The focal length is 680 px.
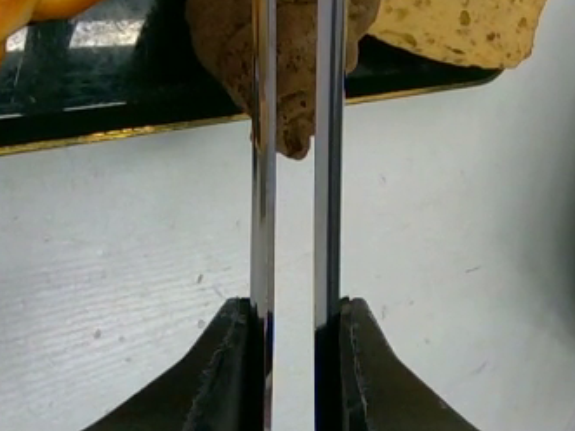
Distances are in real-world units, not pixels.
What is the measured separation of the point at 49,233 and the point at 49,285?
19 mm

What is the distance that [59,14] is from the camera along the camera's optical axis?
222mm

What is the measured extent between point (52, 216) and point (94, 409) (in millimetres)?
75

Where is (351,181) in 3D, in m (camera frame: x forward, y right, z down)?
(0.313, 0.030, -0.016)

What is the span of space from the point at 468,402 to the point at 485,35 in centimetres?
20.1

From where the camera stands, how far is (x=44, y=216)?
245 millimetres

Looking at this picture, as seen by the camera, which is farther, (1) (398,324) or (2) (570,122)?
(2) (570,122)

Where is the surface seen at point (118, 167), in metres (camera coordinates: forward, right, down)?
(0.257, -0.062, -0.018)

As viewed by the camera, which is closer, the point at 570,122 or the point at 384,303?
the point at 384,303

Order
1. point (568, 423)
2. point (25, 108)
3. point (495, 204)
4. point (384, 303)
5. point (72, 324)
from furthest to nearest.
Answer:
1. point (568, 423)
2. point (495, 204)
3. point (384, 303)
4. point (72, 324)
5. point (25, 108)

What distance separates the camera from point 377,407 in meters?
0.087

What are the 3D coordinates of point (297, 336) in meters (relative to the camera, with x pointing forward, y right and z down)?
(0.308, 0.005, 0.054)

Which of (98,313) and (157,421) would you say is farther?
(98,313)

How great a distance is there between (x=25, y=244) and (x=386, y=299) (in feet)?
0.553

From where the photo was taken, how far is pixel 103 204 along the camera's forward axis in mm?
256

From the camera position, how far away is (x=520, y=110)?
367 millimetres

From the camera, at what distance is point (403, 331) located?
0.342m

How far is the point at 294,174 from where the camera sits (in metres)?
0.296

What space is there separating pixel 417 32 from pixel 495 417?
0.758 feet

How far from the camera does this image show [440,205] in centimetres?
34.4

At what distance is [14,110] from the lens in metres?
0.233

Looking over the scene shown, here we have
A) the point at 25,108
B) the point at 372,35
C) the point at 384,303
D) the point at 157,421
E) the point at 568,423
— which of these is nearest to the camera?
the point at 157,421

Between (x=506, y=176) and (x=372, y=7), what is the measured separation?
178 millimetres
